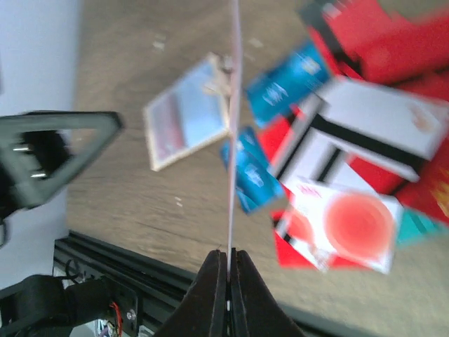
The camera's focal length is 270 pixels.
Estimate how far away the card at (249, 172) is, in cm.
30.0
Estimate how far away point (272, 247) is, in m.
0.271
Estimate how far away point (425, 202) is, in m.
0.189
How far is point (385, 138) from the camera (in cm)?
20.8
